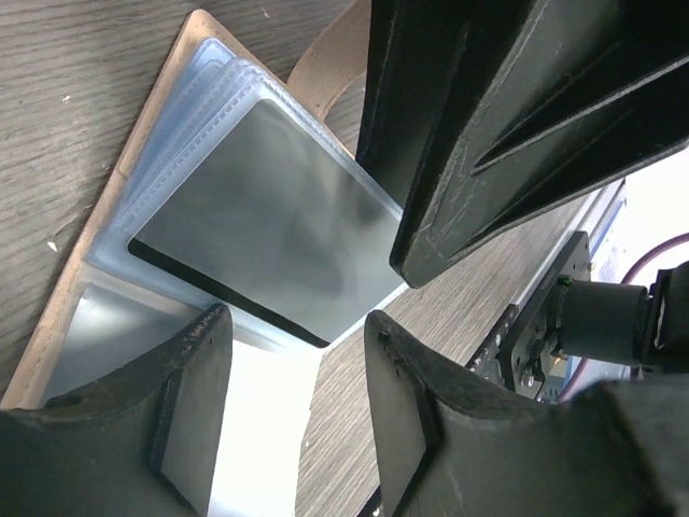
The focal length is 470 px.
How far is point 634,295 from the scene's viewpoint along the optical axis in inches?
14.26

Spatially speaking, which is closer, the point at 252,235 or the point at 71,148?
the point at 71,148

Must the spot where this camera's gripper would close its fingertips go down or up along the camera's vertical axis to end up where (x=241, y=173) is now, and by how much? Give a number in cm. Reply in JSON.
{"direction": "up", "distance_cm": 4.1}

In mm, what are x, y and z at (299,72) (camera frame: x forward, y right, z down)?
(167, -16, -67)

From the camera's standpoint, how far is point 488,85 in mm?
99

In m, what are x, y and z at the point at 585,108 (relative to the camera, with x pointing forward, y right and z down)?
(0.111, 0.055, -0.034)

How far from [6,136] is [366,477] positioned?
0.20 metres

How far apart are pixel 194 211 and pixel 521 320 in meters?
0.30

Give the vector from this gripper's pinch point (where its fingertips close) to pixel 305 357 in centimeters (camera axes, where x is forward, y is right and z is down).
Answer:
(3.1, 0.0, 1.9)

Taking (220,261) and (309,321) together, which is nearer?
(220,261)

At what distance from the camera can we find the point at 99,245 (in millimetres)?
116

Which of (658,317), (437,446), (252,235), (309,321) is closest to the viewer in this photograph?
(437,446)

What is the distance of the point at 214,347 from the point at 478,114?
0.08m

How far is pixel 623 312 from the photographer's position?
0.36 m

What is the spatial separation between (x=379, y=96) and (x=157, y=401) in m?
0.10

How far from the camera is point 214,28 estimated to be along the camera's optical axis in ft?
0.46

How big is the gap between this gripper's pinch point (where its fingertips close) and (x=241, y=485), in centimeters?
6.5

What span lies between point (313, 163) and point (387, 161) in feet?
0.09

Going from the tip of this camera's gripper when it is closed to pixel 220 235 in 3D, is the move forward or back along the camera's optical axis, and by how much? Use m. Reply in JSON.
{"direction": "back", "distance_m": 0.021}

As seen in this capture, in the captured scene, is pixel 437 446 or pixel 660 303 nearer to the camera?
pixel 437 446

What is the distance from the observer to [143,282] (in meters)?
0.12

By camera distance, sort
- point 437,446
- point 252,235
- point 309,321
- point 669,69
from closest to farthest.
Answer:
point 437,446, point 669,69, point 252,235, point 309,321

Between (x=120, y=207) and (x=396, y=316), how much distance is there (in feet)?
0.49

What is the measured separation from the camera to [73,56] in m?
0.11

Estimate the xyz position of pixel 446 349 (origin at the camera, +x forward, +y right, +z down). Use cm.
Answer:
(27.5, 5.8, 5.3)

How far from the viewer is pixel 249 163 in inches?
4.62

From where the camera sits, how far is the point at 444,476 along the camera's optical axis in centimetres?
6.6
